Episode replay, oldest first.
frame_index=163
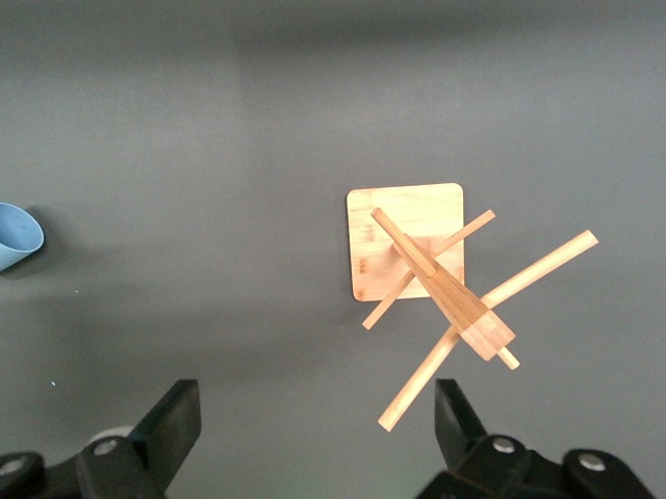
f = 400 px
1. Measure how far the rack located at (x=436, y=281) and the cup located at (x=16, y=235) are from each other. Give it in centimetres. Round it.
Approximately 58 centimeters.
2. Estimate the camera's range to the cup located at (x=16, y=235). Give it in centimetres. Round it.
It's about 56 centimeters away.
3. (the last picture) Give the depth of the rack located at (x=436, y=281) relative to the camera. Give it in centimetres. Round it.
33 centimeters.
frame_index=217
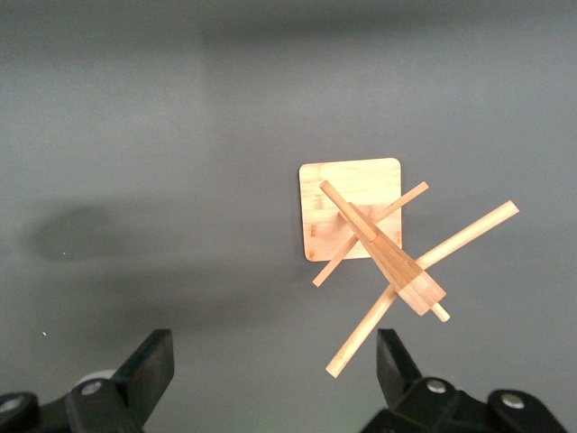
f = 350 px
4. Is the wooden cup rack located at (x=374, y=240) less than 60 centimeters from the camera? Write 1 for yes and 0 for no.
1
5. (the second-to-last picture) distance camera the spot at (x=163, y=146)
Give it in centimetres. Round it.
56 centimeters or so.
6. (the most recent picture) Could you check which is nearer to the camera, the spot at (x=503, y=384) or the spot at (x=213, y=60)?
I'd say the spot at (x=213, y=60).
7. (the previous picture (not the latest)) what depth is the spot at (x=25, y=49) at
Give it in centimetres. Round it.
53 centimeters or so.
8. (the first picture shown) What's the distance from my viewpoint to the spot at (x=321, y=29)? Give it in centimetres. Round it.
53 centimeters.
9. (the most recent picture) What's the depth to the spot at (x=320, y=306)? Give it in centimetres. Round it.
That's 61 centimeters.
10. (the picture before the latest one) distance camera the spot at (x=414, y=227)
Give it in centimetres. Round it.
56 centimeters or so.
